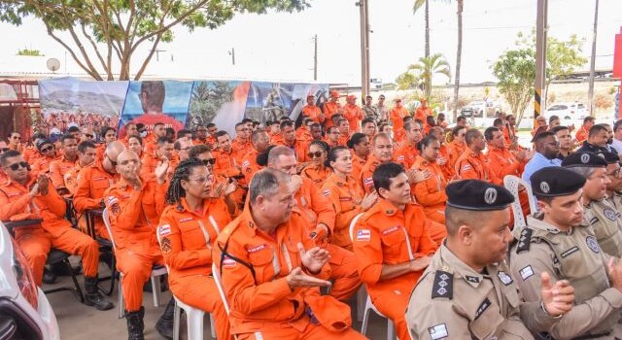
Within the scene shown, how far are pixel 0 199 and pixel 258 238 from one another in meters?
3.23

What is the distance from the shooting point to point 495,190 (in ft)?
6.70

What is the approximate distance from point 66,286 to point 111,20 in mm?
10663

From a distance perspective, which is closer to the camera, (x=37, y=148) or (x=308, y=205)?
(x=308, y=205)

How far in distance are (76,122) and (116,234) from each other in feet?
21.6

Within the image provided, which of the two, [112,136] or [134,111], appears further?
[134,111]

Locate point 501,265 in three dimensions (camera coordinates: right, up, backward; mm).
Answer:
(858, -433, -2246)

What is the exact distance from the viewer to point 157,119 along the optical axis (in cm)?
1082

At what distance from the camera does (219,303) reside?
3.22 metres

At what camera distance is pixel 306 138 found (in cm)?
989

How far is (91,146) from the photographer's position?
248 inches

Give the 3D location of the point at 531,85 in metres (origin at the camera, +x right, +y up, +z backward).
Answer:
(9.94, 3.84, -22.44)

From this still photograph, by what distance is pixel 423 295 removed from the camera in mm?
1987

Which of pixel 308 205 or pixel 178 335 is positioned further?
pixel 308 205

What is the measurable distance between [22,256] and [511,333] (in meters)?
2.34

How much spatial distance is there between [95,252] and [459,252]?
381 centimetres

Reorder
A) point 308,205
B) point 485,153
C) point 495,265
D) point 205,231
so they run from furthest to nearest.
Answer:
point 485,153
point 308,205
point 205,231
point 495,265

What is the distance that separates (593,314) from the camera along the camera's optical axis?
7.56ft

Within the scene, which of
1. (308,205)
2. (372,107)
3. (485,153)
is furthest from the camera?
(372,107)

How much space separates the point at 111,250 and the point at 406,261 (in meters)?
3.23

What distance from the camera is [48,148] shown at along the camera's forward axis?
795 centimetres

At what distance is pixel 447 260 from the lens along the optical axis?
205cm

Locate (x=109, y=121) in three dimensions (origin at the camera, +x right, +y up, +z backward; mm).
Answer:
(-4183, 998, -10312)
